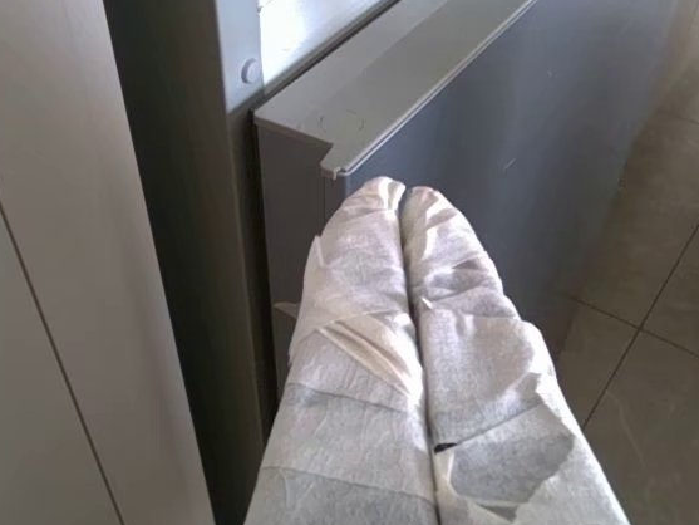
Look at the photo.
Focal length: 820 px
Say how far the surface at 341,81 is from the surface at 224,163. Use a full sentence.
Answer: The real-world distance between the surface at 341,81 and the surface at 224,163 is approximately 6.6 centimetres.
How far back from the lens is the surface at 643,423? Use a full sentence.
Answer: Seen from the camera, the surface at 643,423 lies at a depth of 117.1 centimetres.
what is distance of the surface at 196,358 to the camera
Use a full sentence.
Answer: The camera is separated from the surface at 196,358 by 45.7 centimetres.
How far apart, point to point, are the surface at 643,423 and the surface at 674,367? Use a full sentence.
Answer: In the real scene, the surface at 643,423 and the surface at 674,367 are separated by 12.1 centimetres, point to point.
From where this photo was taken, how far away is the surface at 674,367? Use a full sentence.
Answer: The estimated depth of the surface at 674,367 from the camera is 123.9 centimetres.
Checking: how far is the surface at 341,81 from my camera right now? Use a full sentence.
Answer: In camera coordinates, the surface at 341,81 has a depth of 37.3 centimetres.
Checking: how far is the surface at 224,163 from my camera right now? Use a full sentence.
Answer: The depth of the surface at 224,163 is 35.9 centimetres.
